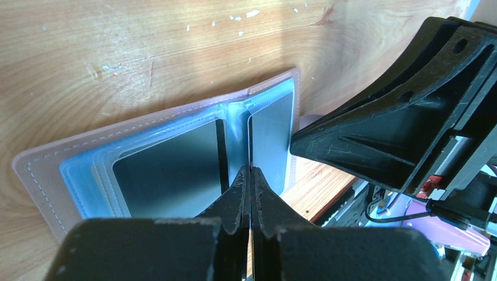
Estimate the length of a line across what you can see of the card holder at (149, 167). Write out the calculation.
Actual size: about 15.3 cm
Opposite edges: (38, 207), (297, 128)
Size in the image = sqrt((297 - 38)^2 + (207 - 128)^2) = 271 px
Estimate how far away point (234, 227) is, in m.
0.07
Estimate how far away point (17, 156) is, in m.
0.09
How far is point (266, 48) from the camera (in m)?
0.15
